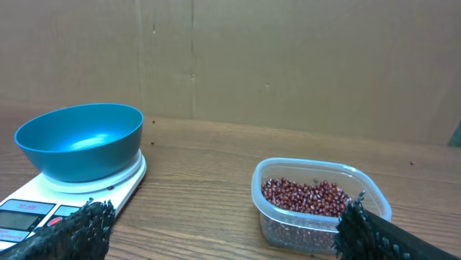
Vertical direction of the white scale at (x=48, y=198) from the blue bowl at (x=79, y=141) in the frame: down
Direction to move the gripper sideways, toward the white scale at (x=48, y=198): left.
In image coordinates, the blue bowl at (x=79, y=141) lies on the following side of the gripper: left.
